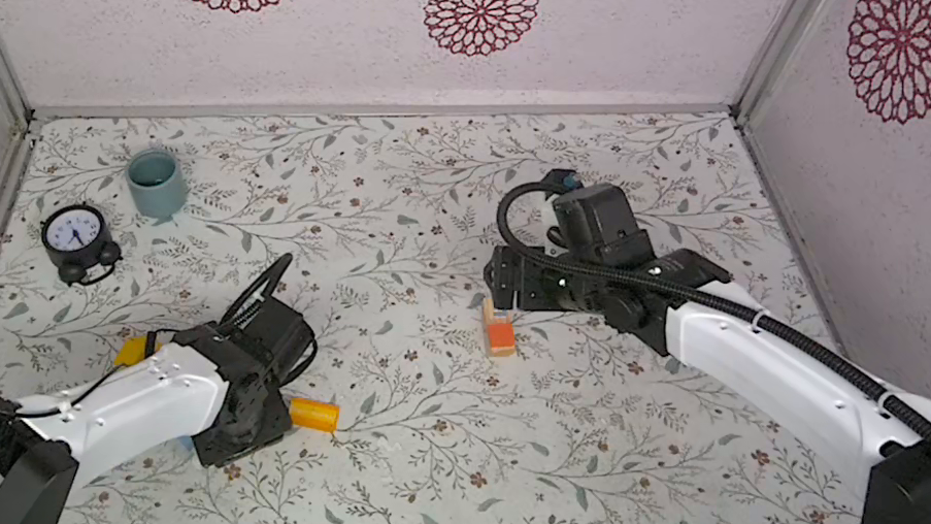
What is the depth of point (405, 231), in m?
1.09
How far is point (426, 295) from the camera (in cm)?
102.4
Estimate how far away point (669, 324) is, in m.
0.60
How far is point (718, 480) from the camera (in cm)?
87.1
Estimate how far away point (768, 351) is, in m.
0.53
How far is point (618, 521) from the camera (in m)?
0.84
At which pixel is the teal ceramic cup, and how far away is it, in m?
(158, 177), 1.105 m
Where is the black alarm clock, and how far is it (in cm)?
(76, 237), 104.9 cm
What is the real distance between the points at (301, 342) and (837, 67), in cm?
85.5
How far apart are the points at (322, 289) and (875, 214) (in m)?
0.73
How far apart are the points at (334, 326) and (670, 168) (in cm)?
58.1
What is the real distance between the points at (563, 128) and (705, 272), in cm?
63.4
